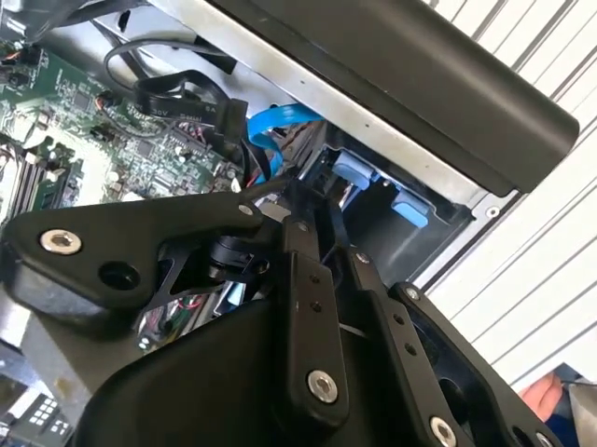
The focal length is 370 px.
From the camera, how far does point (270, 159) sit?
8.12 inches

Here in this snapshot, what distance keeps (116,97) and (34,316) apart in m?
0.268

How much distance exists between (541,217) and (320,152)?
0.259m

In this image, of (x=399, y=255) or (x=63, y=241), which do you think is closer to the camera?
(x=63, y=241)

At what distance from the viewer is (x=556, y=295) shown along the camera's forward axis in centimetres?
35.0

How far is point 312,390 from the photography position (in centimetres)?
6.4

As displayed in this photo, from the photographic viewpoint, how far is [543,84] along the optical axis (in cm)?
27.2

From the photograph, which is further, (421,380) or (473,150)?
(473,150)

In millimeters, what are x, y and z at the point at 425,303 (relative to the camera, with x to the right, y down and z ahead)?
(40, 25, 116)

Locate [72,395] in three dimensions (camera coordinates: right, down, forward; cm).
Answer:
(-3.7, 2.9, 6.1)

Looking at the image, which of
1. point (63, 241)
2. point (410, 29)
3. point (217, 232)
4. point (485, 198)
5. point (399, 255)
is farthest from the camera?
point (399, 255)

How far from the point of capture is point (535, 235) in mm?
326

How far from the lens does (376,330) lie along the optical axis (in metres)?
0.090

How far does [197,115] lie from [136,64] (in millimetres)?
209

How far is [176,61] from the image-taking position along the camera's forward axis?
19.9cm

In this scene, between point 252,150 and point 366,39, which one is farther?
point 252,150

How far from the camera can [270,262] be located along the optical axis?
0.112 metres

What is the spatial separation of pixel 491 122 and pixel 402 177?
1.58 inches

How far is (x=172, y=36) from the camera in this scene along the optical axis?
0.193 m

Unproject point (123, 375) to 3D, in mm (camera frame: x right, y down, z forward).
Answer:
(-28, 25, 59)

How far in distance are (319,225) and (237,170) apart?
17.4cm

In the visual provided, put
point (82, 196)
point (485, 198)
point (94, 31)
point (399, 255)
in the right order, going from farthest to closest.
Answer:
point (82, 196) → point (94, 31) → point (399, 255) → point (485, 198)

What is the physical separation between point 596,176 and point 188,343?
0.354 m
